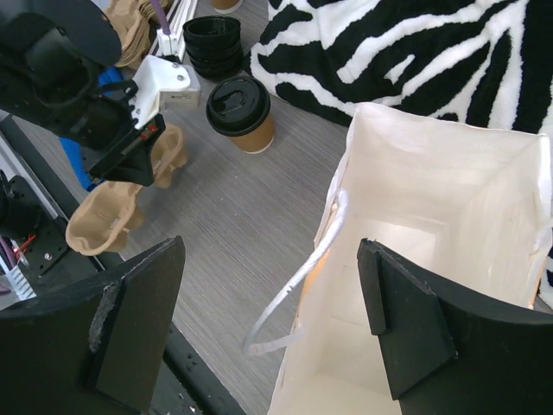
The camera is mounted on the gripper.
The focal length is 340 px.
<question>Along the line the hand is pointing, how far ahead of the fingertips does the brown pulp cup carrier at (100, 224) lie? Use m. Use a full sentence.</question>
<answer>For the fingertips to be even with the brown pulp cup carrier at (100, 224), the arm must advance 0.196 m.</answer>
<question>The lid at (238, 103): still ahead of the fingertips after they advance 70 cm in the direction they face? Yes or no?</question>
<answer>No.</answer>
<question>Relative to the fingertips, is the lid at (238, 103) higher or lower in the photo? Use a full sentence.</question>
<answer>In the photo, the lid at (238, 103) appears higher than the fingertips.</answer>
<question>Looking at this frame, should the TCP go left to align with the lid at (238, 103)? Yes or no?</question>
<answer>Yes.</answer>
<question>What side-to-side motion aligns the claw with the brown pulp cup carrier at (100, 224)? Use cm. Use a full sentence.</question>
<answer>To line the gripper up with the brown pulp cup carrier at (100, 224), it needs to move 24.2 cm left.</answer>
